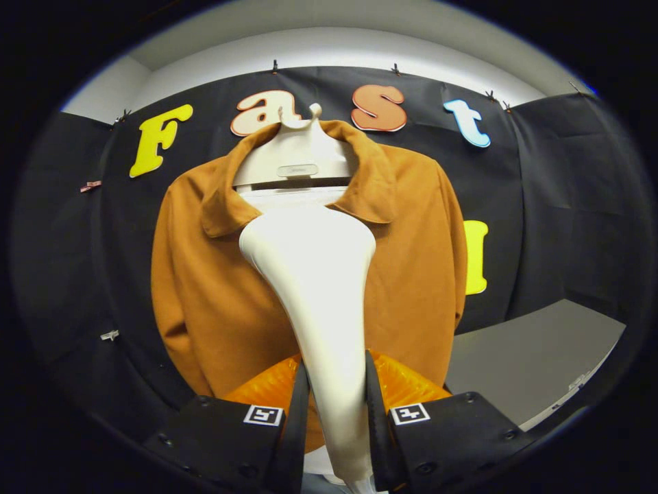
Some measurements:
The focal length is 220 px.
### Do you think pixel (x=293, y=343) or pixel (x=394, y=403) is closer to the camera?
1: pixel (x=293, y=343)
2: pixel (x=394, y=403)
2

### Do you think pixel (x=425, y=208) or pixel (x=420, y=125) is closer to the camera?
1: pixel (x=420, y=125)
2: pixel (x=425, y=208)
2

### Do you think pixel (x=396, y=169) or pixel (x=277, y=98) is closer to the camera?
1: pixel (x=396, y=169)
2: pixel (x=277, y=98)
1

### Can you measure pixel (x=420, y=125) to pixel (x=396, y=169)?
1: 646 centimetres
2: 63 centimetres
3: 137 centimetres
4: 297 centimetres
2

